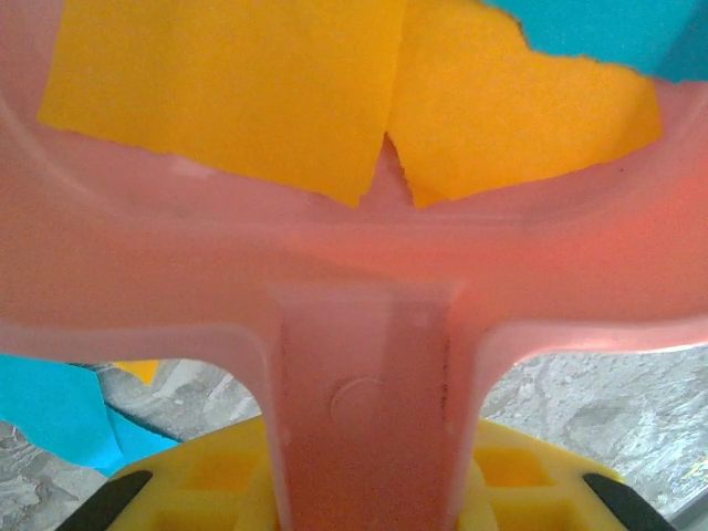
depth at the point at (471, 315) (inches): 2.2
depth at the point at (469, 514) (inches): 2.3
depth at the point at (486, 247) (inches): 2.8
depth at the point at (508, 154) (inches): 2.9
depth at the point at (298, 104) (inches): 2.7
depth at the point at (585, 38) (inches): 2.7
